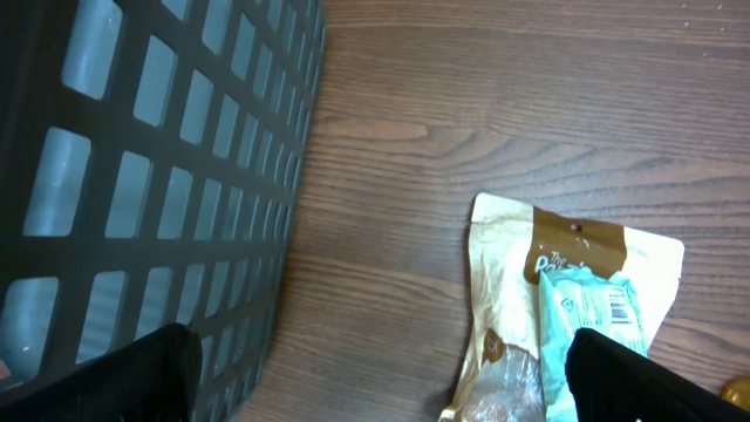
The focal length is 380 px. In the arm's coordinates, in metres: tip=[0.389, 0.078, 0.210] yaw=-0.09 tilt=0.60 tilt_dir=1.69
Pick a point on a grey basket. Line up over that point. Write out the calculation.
Grey basket: pixel (159, 89)
Spot straight below the gripper: (412, 287)
Offset right in the image ≈ -0.069 m
Offset up in the image ≈ 0.074 m
Image right, in the arm's axes = (cos(yaw), sin(yaw)) = (cos(-0.09), sin(-0.09)) = (0.996, -0.090)
Image up, in the arm's axes = (-sin(yaw), cos(yaw)) = (0.090, 0.996)
Move = offset right × image right + offset up × image up = -0.069 × (0.996, -0.090) + 0.074 × (0.090, 0.996) = (-0.062, 0.080) m
New position = tip + move = (0.389, 0.078) + (-0.062, 0.080) = (0.327, 0.158) m
Distance to move = √((-0.062)² + 0.080²) = 0.101 m
Lined up to begin with (within 0.02 m)? 0.101 ≥ 0.02, so no
